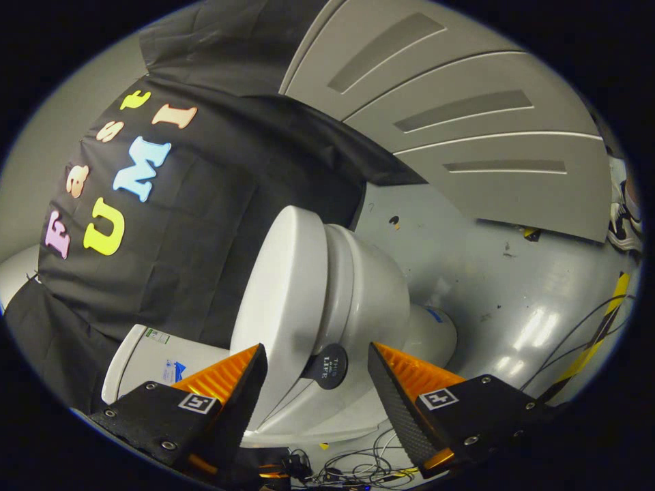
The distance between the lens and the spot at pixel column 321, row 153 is 111.2 cm.
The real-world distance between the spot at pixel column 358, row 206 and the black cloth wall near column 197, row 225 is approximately 92.2 cm.
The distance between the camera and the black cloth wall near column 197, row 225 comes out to 95.7 cm.
